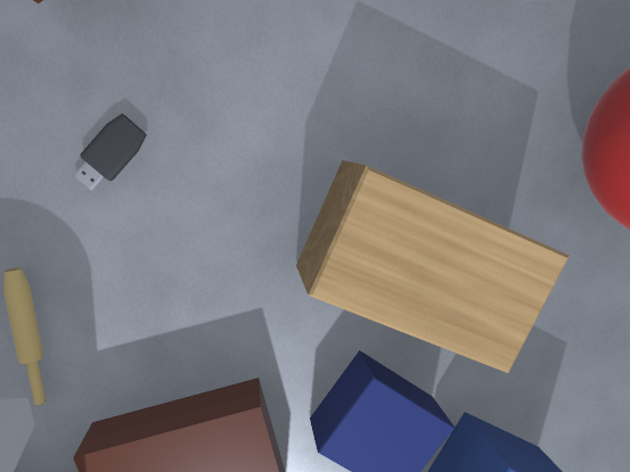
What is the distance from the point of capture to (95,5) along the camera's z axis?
0.174 m

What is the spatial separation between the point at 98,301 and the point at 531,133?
0.570 ft

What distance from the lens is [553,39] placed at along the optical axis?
19.6 cm

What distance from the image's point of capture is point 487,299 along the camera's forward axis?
166 millimetres

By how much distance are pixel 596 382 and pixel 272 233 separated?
152mm

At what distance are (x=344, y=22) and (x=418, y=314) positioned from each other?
0.104 meters

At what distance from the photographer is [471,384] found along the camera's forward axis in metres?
0.218

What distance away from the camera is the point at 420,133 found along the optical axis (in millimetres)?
196

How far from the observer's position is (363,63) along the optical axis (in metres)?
0.189

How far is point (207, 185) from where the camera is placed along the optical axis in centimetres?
18.9

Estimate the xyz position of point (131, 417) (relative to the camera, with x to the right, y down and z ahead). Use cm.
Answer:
(-7.0, 6.9, 19.6)

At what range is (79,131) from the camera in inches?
7.09

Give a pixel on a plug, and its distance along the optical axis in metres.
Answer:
(109, 151), 0.178 metres

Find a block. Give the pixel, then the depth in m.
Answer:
(187,461), 0.182 m

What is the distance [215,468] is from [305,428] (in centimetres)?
4.2

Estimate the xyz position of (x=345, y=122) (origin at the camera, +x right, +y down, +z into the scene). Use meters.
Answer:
(0.011, -0.041, 0.192)
